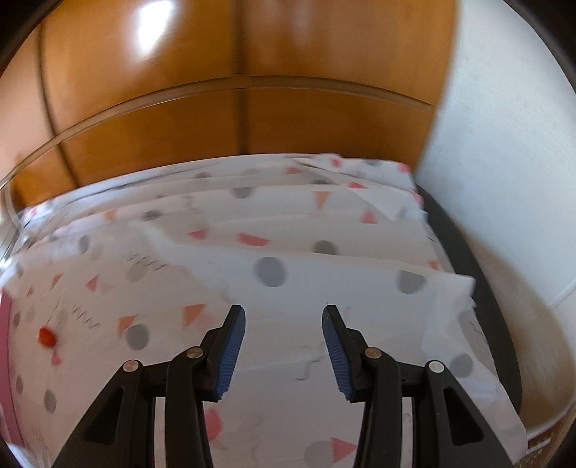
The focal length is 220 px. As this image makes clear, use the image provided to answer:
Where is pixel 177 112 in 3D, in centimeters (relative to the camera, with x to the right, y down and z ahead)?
(-17.1, -22.6, 27.8)

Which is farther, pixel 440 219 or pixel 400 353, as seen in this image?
pixel 440 219

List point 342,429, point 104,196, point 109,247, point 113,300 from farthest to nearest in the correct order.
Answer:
1. point 104,196
2. point 109,247
3. point 113,300
4. point 342,429

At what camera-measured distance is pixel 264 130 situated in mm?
335

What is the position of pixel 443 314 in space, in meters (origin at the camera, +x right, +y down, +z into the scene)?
(0.160, 0.063, 0.172)

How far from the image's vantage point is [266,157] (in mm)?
360

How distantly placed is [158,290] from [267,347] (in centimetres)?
14.1

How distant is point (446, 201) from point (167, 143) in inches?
21.85

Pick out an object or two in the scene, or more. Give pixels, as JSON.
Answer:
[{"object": "red fruit", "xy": [47, 337]}]

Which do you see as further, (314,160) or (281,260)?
(314,160)

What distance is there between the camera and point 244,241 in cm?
26.5

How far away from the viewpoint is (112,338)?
0.180m

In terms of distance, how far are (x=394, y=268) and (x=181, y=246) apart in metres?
0.231

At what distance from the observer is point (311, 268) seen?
0.677 feet

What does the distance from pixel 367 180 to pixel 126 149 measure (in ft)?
1.399

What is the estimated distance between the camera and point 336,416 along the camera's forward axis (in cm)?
15.3

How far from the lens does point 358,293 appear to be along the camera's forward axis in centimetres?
20.0

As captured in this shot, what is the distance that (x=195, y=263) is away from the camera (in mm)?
239
